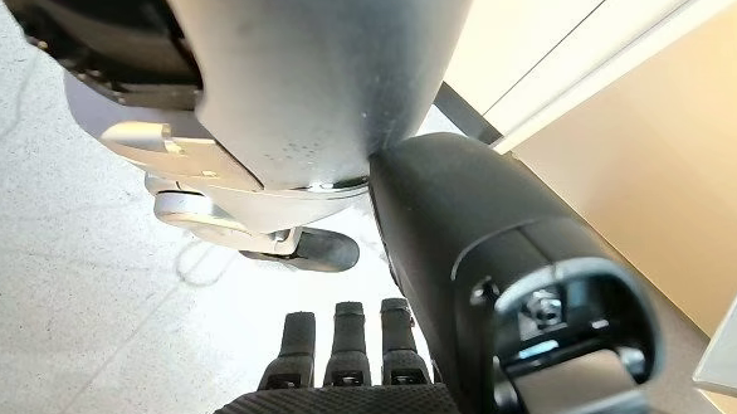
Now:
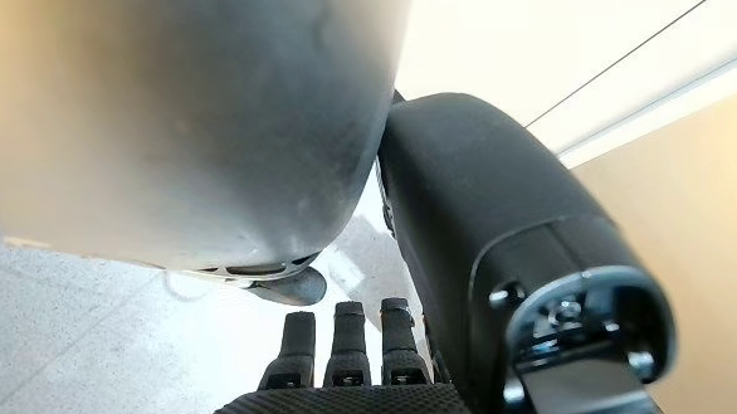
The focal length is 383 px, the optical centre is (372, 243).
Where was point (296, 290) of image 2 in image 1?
[330, 256]
